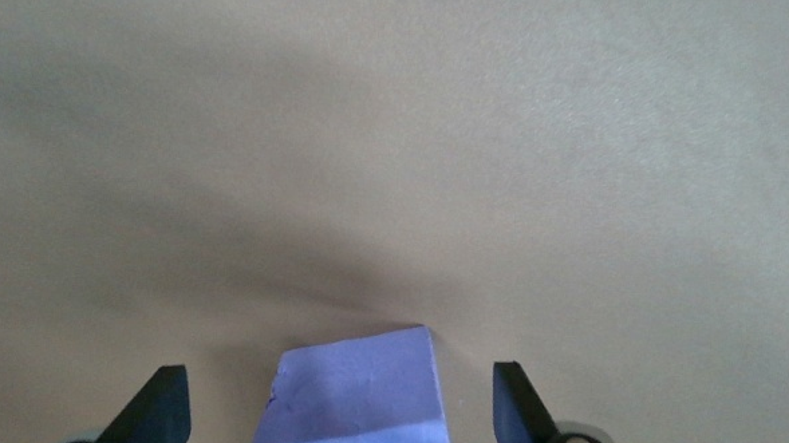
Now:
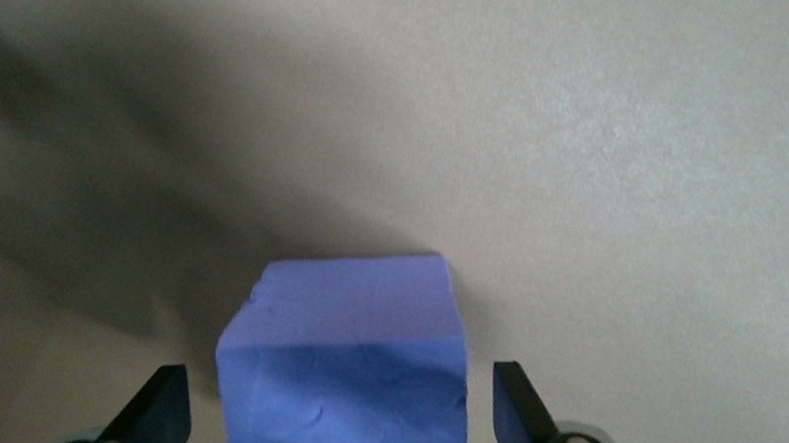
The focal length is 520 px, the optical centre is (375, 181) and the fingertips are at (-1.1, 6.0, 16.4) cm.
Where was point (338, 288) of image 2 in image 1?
[340, 376]
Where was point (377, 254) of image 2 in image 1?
[371, 332]
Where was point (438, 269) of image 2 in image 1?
[422, 344]
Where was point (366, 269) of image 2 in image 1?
[362, 351]
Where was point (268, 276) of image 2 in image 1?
[283, 368]
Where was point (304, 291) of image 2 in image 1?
[313, 381]
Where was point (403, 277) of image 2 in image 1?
[394, 357]
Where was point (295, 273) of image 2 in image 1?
[304, 363]
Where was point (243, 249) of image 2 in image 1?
[258, 341]
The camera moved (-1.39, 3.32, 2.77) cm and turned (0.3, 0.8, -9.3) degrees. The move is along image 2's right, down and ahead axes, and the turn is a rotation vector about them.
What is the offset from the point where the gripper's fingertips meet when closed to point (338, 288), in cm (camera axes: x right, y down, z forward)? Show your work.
Match in image 1: (340, 376)
Lens distortion: small
With the camera's turn undone = (340, 376) rotated by (-0.3, -0.8, 9.3) degrees = (301, 371)
Disparity in y = 371 - 288 = 83 px
Pixels from centre = 371 - 181 = 190 px
Depth = (focal length * move down - pixels from centre * move ahead) / disparity = (520 * 3.32 - 190 * 2.77) / 83 = (1726.4 - 526.3) / 83 = 1200.1 / 83 = 14.5 cm
Right of the camera = (x - centre x) * depth / focal length = (338 - 375) * 14.5 / 520 = -1.0 cm
Down from the camera = (y - centre y) * depth / focal length = (288 - 181) * 14.5 / 520 = 3.0 cm
Offset = (right, down, depth) - fingertips = (-1.0, 3.0, 14.5) - (-1.1, 6.0, 16.4) = (0.1, -3.0, -1.9) cm
Would the fingertips close on that exact spot? no
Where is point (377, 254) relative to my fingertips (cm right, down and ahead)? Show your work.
Match in image 1: (371, 332)
Lens distortion: small
With the camera's turn undone = (371, 332) rotated by (-0.3, -0.8, 9.3) degrees = (339, 332)
Disparity in y = 332 - 254 = 78 px
Pixels from centre = 332 - 181 = 151 px
Depth = (focal length * move down - pixels from centre * move ahead) / disparity = (520 * 3.32 - 151 * 2.77) / 78 = (1726.4 - 418.27) / 78 = 1308.13 / 78 = 16.8 cm
Right of the camera = (x - centre x) * depth / focal length = (377 - 375) * 16.8 / 520 = 0.1 cm
Down from the camera = (y - centre y) * depth / focal length = (254 - 181) * 16.8 / 520 = 2.4 cm
Offset = (right, down, depth) - fingertips = (0.1, 2.4, 16.8) - (-1.1, 6.0, 16.4) = (1.2, -3.6, 0.4) cm
Would the fingertips close on that exact spot? no
